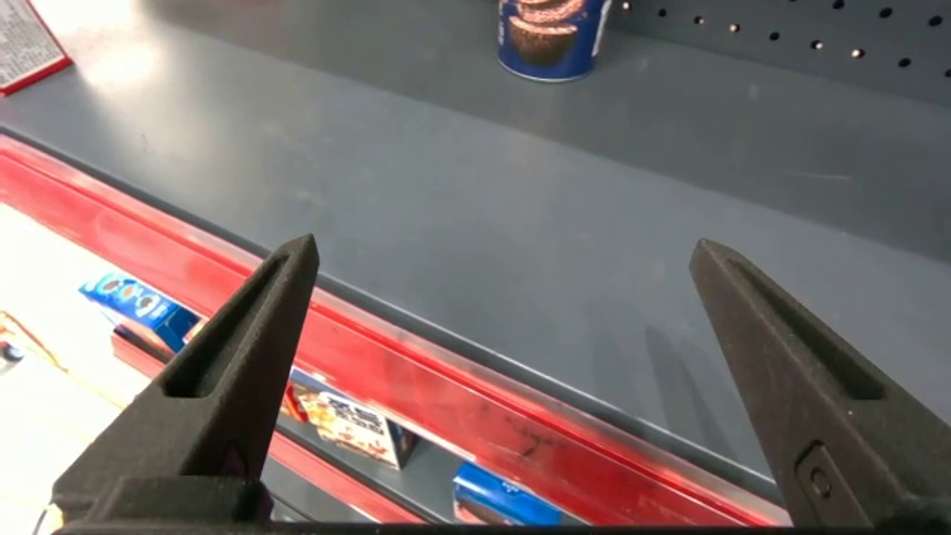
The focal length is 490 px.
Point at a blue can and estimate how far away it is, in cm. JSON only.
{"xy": [550, 28], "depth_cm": 29.6}
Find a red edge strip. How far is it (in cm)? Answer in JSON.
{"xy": [605, 476], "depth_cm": 18.4}
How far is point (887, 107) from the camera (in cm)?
30.7
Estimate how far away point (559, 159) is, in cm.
28.0
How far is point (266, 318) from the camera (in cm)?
9.3
